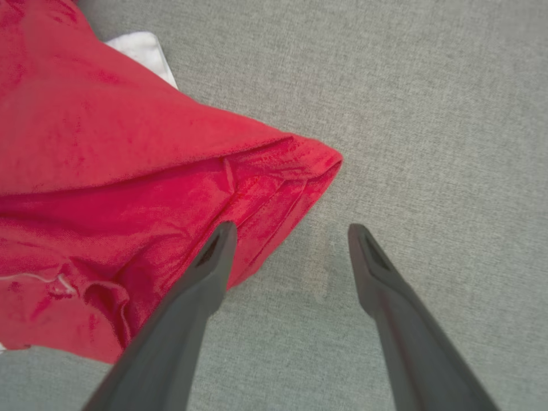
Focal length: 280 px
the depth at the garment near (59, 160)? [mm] Depth: 129 mm.
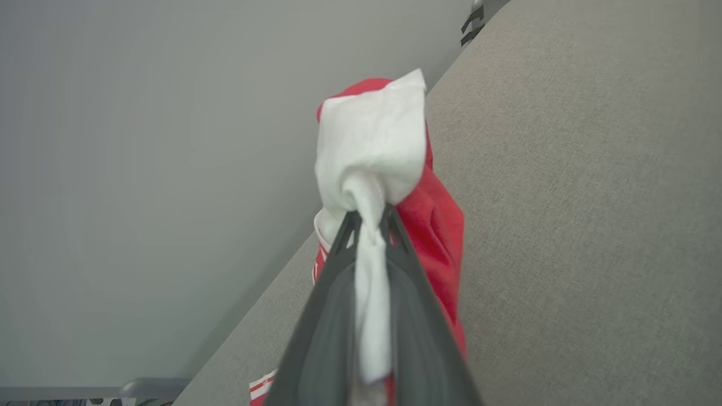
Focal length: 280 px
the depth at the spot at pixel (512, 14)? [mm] Depth: 464 mm.
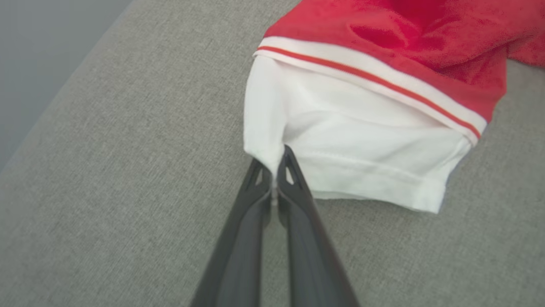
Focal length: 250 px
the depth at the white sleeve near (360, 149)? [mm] Depth: 123 mm.
